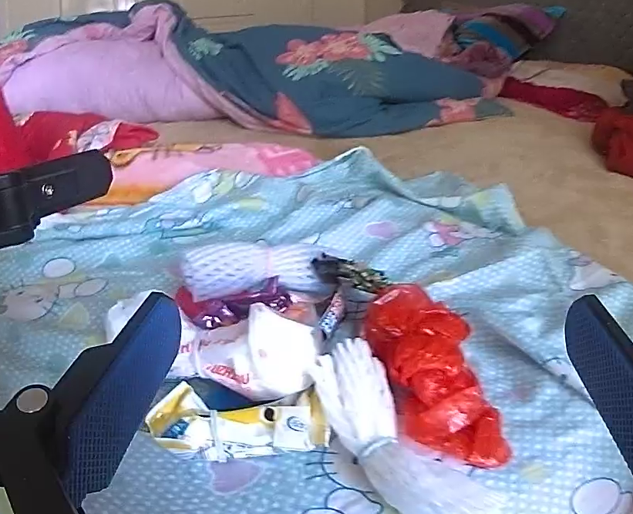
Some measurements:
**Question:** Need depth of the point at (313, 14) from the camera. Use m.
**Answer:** Roughly 2.812 m from the viewpoint.

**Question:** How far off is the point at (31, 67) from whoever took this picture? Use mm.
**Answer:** The camera is 1008 mm from the point at (31, 67).

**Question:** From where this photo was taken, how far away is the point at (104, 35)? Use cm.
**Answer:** Estimated at 115.2 cm.

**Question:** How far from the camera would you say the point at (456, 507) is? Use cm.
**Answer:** The camera is 19.2 cm from the point at (456, 507).

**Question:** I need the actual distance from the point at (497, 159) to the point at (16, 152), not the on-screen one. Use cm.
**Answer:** That's roughly 81.1 cm.

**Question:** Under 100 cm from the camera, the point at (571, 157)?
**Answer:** Yes.

